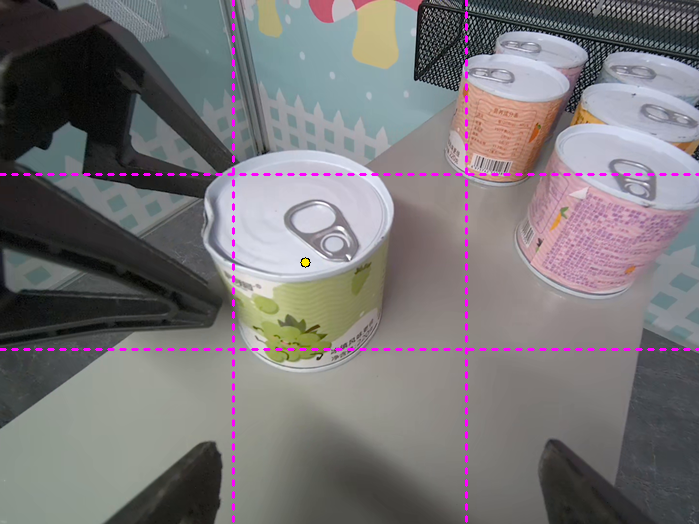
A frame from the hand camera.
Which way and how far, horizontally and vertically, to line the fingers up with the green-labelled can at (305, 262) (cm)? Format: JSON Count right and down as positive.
{"right_cm": -2.4, "down_cm": -4.1}
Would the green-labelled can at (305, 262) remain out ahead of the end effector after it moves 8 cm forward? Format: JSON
{"estimate": false}
